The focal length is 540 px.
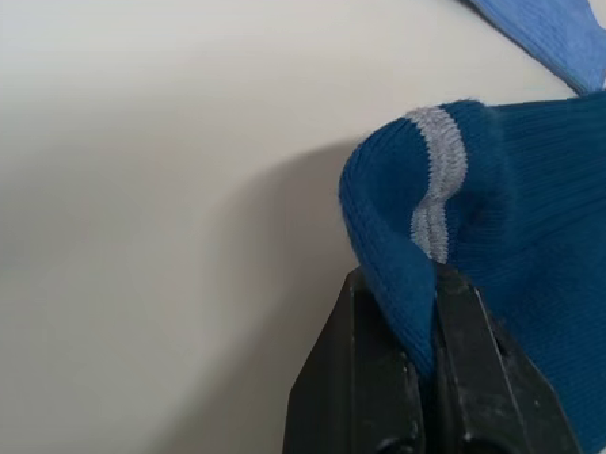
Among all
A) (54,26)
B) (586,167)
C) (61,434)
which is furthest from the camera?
(586,167)

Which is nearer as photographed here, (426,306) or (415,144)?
(426,306)

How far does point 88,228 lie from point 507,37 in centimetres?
16.5

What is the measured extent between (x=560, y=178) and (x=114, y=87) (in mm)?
96

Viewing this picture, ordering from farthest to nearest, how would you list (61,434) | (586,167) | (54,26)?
1. (586,167)
2. (54,26)
3. (61,434)

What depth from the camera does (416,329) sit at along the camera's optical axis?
67 mm

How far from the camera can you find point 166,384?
0.075m

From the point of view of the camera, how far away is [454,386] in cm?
6.0

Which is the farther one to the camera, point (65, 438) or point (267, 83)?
point (267, 83)

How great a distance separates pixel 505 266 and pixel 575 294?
0.055 feet

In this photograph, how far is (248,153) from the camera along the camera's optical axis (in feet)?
0.321

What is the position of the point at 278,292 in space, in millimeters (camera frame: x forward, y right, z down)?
(88, -4, 11)

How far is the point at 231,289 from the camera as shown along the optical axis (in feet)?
0.280

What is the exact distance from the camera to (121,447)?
0.069 meters

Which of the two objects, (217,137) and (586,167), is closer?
(217,137)

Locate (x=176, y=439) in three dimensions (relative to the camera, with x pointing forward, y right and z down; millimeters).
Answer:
(73, -17, 28)

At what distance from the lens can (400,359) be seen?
65 mm

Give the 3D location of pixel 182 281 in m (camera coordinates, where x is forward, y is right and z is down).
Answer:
(0.082, -0.018, 0.008)

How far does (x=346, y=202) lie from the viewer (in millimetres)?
85

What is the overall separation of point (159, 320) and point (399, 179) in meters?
0.045

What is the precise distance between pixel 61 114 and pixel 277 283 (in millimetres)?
42

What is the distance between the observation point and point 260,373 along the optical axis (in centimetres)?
8.1
